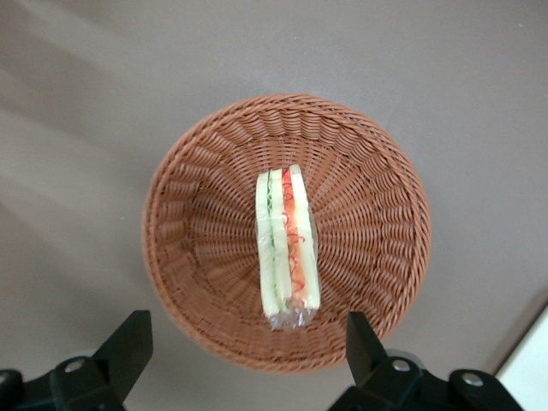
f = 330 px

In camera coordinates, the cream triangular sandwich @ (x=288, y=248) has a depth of 29.1 cm.
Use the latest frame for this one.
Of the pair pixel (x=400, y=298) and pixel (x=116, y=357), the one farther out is pixel (x=400, y=298).
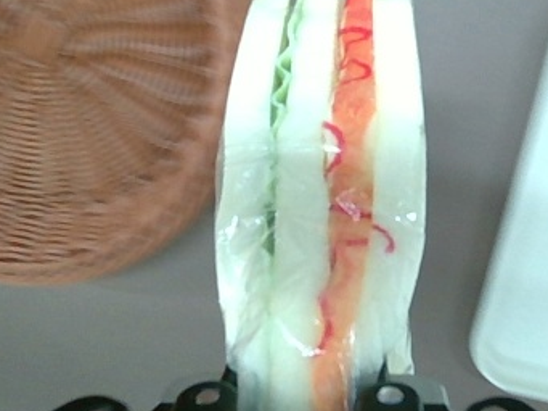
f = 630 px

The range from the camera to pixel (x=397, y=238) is 14.4 cm.
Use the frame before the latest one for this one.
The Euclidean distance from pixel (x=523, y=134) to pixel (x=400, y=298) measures 22.7 cm.
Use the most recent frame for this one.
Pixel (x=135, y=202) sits 41.0 cm from the camera.
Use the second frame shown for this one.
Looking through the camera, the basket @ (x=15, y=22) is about 41.1 cm away.
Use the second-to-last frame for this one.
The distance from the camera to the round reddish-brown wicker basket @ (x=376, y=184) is 35.8 cm.
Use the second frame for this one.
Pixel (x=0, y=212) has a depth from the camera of 43.6 cm.
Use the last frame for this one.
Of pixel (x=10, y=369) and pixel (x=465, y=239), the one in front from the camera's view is pixel (x=465, y=239).
